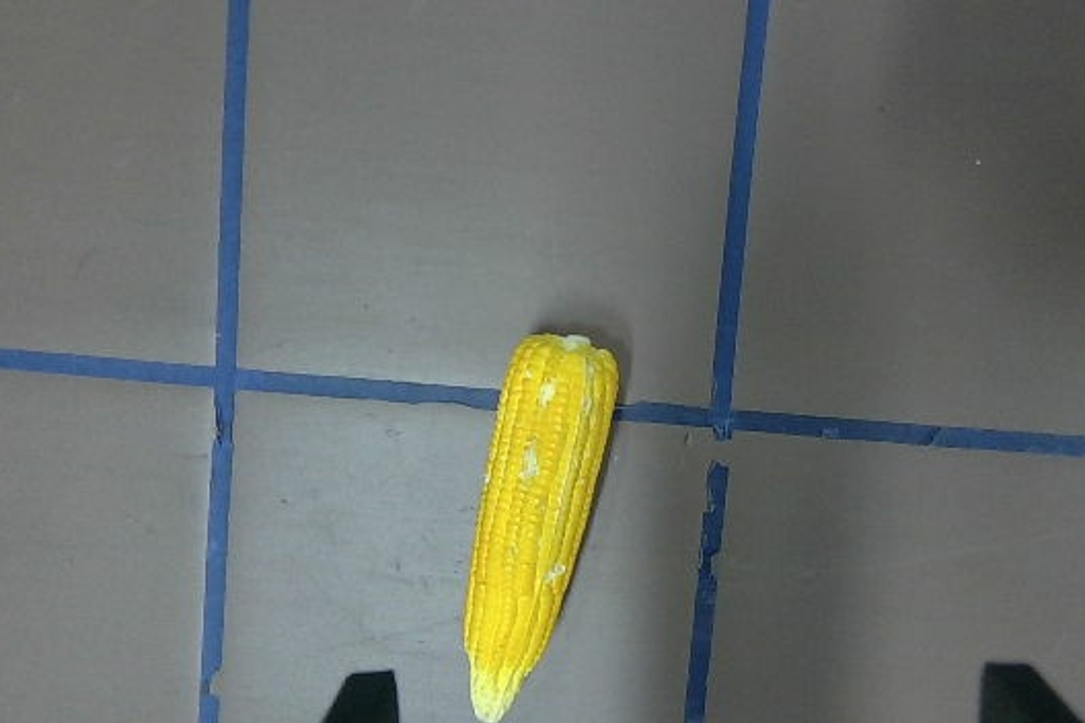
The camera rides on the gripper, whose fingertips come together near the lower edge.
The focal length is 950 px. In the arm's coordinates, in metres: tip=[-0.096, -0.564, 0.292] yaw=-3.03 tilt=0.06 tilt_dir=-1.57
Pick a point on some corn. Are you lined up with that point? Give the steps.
Corn: pixel (564, 381)
Going straight down, the gripper lands at: (634, 434)
Offset right in the picture ≈ -0.031 m
Offset up in the picture ≈ 0.031 m
Picture right, in the arm's axes = (cos(yaw), sin(yaw)) = (cos(-3.03), sin(-3.03)) = (-0.994, -0.111)
Picture up, in the arm's axes = (-sin(yaw), cos(yaw)) = (0.111, -0.994)
Move = offset right × picture right + offset up × picture up = -0.031 × (-0.994, -0.111) + 0.031 × (0.111, -0.994) = (0.034, -0.027) m
Target = tip + move = (-0.096, -0.564) + (0.034, -0.027) = (-0.062, -0.591) m
Length of the move = √(0.034² + (-0.027)²) = 0.043 m
Lined up (within 0.02 m)? 0.043 ≥ 0.02, so no
